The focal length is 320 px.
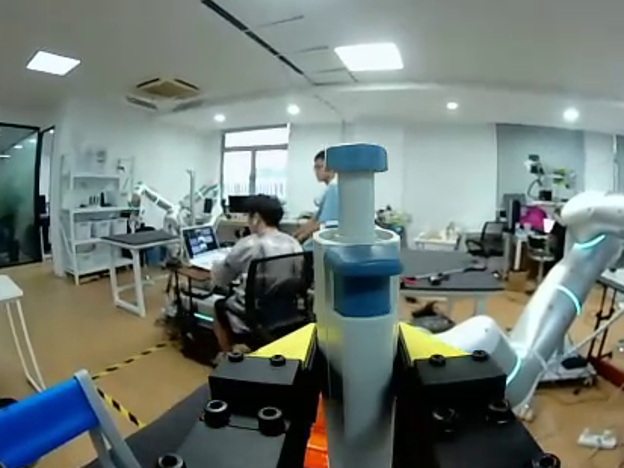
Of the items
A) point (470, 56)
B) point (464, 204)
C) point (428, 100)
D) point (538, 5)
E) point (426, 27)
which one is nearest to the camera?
point (538, 5)

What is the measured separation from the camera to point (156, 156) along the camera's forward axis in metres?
5.01

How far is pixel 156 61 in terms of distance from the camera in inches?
107.93

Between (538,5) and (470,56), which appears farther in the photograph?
(470,56)

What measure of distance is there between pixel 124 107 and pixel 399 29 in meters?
4.32

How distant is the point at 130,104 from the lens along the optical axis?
408.1 cm

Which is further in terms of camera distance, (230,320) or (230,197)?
(230,197)

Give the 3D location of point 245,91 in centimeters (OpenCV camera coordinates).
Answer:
(-96.2, -192.9, 404.1)

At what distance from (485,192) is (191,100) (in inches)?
192.00

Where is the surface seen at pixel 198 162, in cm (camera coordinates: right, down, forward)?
(-229.3, -137.9, 602.7)

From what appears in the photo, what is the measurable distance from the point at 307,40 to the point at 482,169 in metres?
3.64

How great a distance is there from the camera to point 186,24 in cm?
209.0

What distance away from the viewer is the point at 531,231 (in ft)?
12.77

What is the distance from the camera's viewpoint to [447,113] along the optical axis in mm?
4301

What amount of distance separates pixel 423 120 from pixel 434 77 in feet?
5.56

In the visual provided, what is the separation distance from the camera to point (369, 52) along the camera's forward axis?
102.07 inches

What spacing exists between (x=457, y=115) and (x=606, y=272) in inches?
135.43

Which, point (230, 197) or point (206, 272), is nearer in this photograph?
point (206, 272)

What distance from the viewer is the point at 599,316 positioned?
1601 mm

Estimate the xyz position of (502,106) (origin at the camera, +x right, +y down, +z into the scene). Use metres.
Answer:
(2.574, -1.732, 3.571)

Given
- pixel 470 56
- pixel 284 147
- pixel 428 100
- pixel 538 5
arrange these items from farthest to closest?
pixel 284 147 → pixel 428 100 → pixel 470 56 → pixel 538 5

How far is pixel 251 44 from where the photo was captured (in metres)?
2.57

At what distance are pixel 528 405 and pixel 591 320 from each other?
6.249 feet
